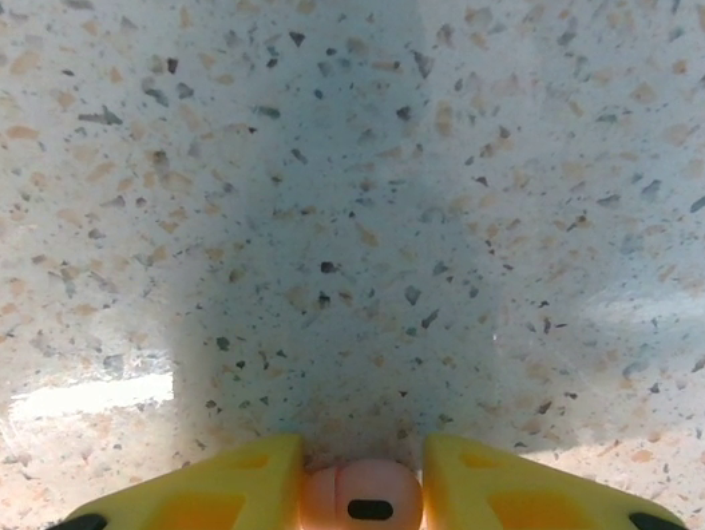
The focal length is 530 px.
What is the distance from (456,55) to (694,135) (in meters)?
0.039

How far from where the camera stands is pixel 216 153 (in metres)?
0.073

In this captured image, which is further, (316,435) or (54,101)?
(316,435)

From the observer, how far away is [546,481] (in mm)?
71

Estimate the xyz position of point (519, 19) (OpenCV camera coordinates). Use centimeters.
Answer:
(2.3, -3.3, 7.0)

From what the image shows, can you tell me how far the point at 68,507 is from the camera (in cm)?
9.2

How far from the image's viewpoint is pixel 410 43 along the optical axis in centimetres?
7.0

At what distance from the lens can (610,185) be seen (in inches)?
3.13

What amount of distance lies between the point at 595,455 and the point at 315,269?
0.213 ft

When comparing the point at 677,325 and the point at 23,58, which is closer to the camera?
the point at 23,58

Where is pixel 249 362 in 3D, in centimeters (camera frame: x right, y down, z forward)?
(-1.7, 1.6, 8.5)

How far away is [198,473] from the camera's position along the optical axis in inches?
2.95

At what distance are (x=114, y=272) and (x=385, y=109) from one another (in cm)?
4.6

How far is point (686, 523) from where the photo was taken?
10.6cm

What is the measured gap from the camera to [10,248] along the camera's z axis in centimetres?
7.6

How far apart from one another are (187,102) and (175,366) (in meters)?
0.041

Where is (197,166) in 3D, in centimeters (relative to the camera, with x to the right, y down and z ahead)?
(-2.2, -1.4, 7.4)

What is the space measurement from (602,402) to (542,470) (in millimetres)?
27

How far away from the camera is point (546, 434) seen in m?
0.095

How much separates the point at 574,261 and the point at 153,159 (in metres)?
0.066
